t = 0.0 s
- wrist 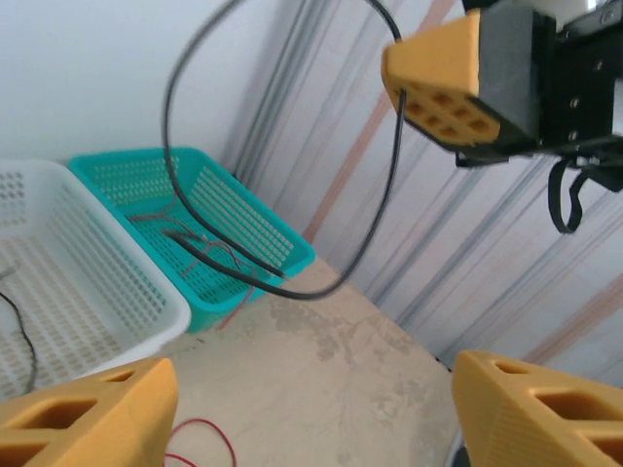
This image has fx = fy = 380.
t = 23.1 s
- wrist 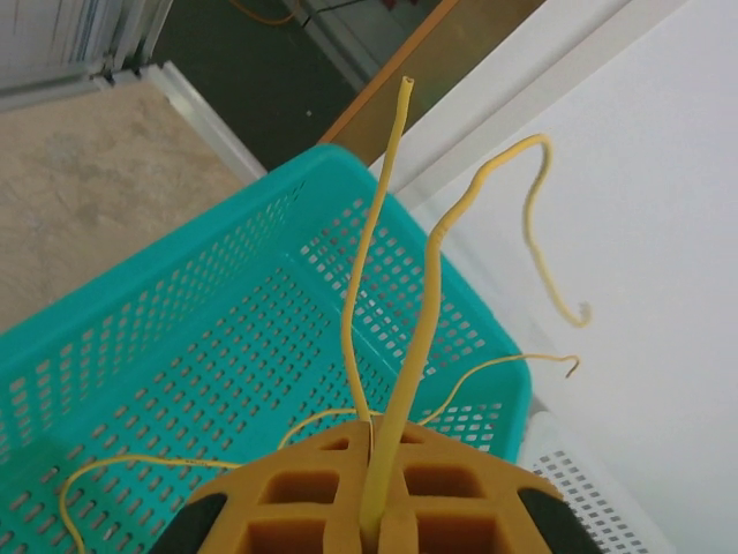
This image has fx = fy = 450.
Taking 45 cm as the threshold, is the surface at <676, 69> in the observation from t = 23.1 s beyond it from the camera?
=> No
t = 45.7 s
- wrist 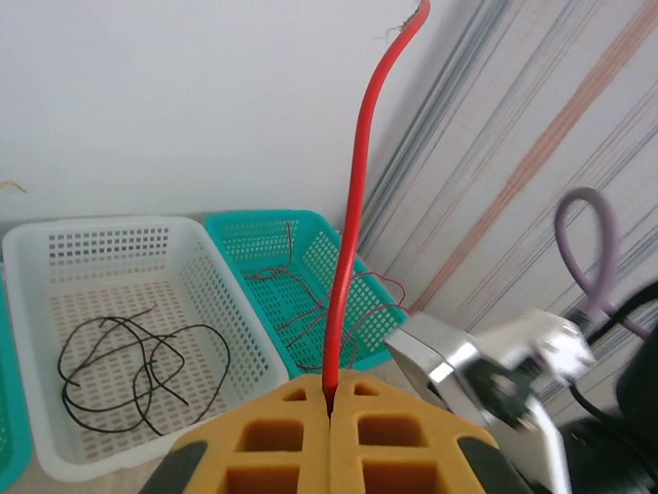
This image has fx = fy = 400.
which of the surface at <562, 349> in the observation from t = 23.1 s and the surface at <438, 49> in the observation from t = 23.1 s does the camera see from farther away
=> The surface at <562, 349> in the observation from t = 23.1 s
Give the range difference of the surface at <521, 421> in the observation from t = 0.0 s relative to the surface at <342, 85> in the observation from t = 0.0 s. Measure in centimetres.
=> Around -74 cm
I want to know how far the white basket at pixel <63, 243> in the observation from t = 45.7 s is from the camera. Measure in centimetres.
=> Around 56 cm
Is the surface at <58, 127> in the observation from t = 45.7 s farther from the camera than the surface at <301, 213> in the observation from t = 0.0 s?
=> No
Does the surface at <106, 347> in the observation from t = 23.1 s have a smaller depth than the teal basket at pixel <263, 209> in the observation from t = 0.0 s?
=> Yes
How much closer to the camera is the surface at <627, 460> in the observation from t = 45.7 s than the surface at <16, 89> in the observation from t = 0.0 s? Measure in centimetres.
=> 36 cm
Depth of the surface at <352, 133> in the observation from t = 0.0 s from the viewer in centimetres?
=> Around 82 cm
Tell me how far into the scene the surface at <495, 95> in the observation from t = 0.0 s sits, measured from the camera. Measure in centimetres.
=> Around 16 cm
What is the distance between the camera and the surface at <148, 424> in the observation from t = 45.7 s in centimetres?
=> Around 48 cm
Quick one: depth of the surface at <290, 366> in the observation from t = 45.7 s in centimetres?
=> Around 52 cm
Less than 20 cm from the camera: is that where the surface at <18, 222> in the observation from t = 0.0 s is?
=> No
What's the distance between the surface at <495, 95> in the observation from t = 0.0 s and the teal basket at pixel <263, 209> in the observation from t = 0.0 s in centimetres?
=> Around 56 cm
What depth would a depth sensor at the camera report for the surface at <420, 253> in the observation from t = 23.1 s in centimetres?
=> Around 37 cm
